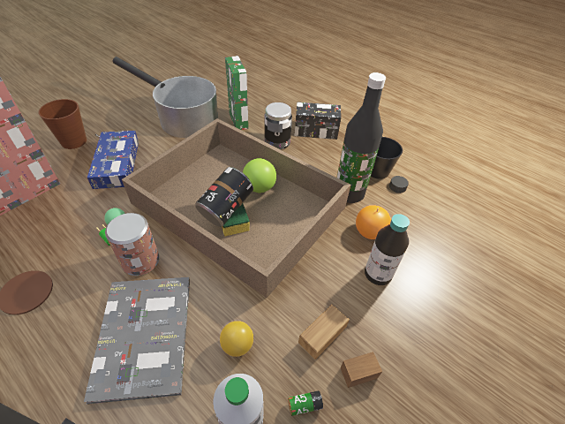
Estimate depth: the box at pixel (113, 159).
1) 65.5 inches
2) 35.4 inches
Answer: 2
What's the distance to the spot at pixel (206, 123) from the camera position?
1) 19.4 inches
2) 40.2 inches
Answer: 2
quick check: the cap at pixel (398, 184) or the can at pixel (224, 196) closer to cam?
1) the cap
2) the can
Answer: 2
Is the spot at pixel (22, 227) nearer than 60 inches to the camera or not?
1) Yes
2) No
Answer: 1
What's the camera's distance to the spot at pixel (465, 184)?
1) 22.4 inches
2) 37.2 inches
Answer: 2
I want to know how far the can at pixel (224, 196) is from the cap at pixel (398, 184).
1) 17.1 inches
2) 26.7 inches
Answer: 1
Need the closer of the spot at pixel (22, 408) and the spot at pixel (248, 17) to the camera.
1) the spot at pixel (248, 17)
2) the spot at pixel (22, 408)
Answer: 2
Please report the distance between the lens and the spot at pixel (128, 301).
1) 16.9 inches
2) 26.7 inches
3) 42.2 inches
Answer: 2
